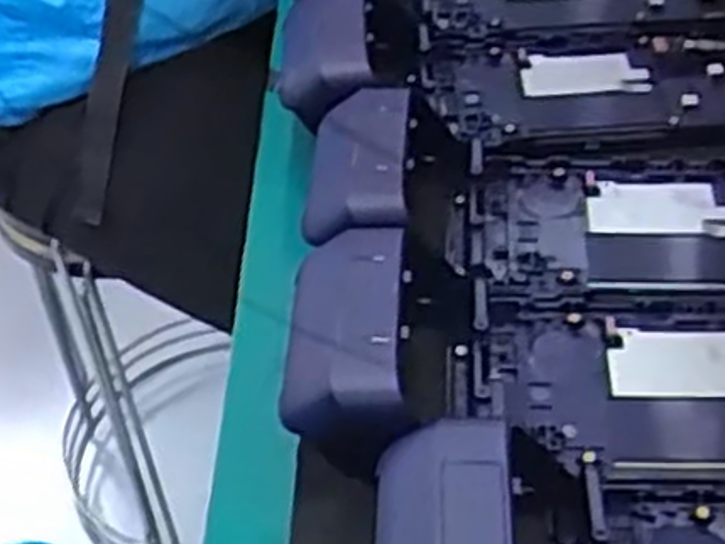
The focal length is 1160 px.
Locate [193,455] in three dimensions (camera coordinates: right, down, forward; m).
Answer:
(-0.216, 0.234, 1.483)

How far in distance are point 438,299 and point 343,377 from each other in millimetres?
78

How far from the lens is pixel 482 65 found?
1.768 ft

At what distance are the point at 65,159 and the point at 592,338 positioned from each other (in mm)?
503

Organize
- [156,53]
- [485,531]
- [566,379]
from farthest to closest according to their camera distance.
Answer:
[156,53] > [566,379] > [485,531]

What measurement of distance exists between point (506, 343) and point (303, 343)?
84 millimetres

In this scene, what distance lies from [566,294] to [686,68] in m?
0.159

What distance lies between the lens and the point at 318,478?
14.64 inches

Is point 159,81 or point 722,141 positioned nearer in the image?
point 722,141

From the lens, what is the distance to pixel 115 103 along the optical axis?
2.632 feet

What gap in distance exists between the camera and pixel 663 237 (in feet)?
1.458

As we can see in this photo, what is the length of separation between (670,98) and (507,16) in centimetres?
9.7

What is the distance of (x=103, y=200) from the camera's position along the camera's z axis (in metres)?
0.807

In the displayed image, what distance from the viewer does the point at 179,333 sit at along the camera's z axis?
4.672 feet

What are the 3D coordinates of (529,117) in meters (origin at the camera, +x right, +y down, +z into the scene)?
(0.074, -0.069, 0.513)

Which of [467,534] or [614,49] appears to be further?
[614,49]

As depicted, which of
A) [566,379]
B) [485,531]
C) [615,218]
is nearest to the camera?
[485,531]

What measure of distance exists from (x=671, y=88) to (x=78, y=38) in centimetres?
43.5

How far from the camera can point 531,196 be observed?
464mm

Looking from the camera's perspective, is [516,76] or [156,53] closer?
[516,76]

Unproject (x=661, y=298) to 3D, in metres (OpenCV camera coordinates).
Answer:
(0.107, 0.009, 0.415)

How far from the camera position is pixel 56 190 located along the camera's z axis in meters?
0.822

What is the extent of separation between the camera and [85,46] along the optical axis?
0.791 m
